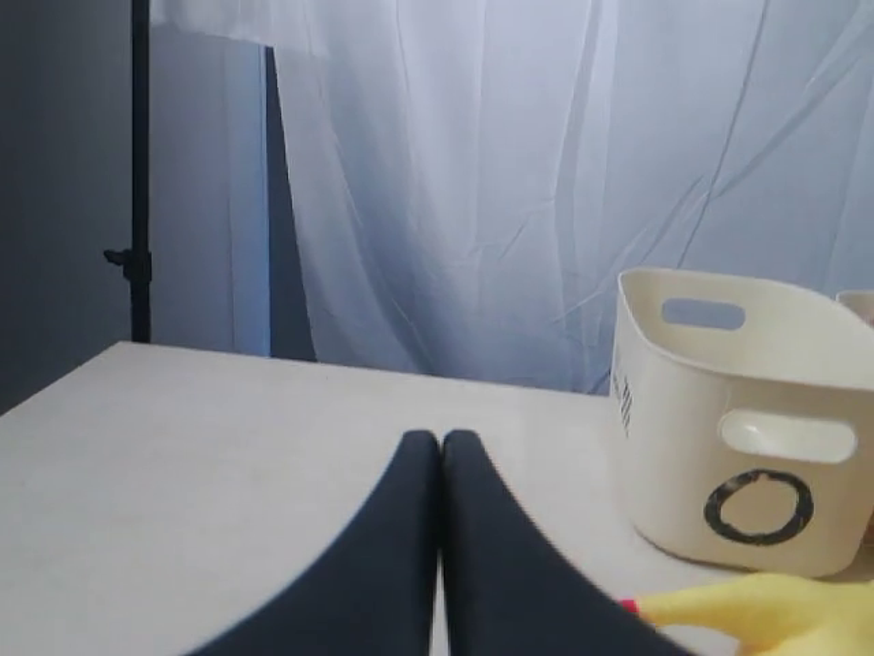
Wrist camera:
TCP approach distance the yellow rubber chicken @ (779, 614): 5 inches
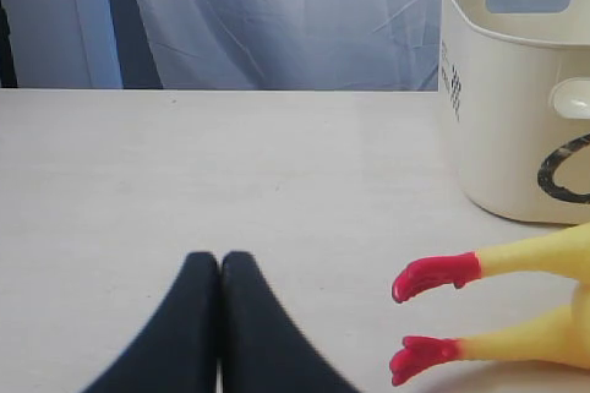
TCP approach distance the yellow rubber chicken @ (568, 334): 6 inches
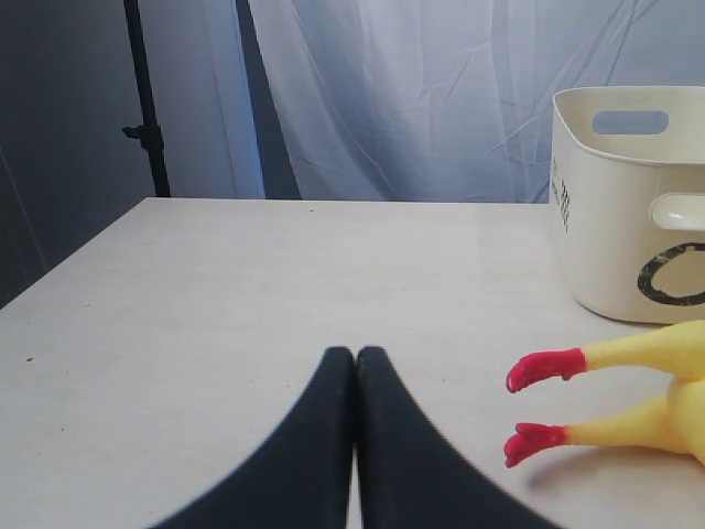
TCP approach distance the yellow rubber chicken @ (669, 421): 6 inches
